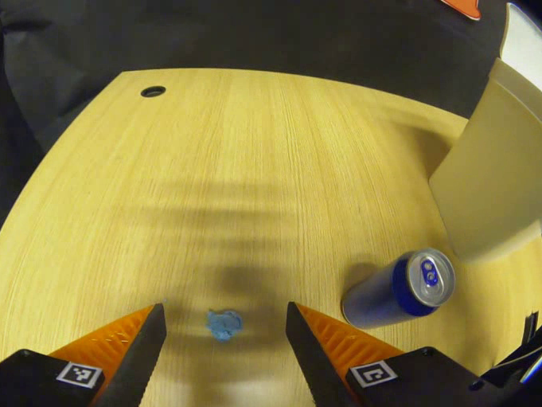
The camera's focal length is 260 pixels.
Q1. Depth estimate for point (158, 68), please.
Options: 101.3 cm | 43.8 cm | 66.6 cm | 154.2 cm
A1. 43.8 cm

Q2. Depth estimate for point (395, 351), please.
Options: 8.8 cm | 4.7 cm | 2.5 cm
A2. 8.8 cm

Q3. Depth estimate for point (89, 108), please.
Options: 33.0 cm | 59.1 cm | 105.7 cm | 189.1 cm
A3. 33.0 cm

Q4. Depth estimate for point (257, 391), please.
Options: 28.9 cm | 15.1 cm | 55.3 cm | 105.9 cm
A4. 15.1 cm

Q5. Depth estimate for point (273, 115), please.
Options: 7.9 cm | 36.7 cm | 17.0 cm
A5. 36.7 cm

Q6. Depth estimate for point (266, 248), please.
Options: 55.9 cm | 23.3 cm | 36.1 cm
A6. 23.3 cm

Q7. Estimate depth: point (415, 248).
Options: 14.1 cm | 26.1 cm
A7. 26.1 cm

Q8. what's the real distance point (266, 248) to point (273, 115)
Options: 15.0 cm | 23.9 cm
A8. 23.9 cm

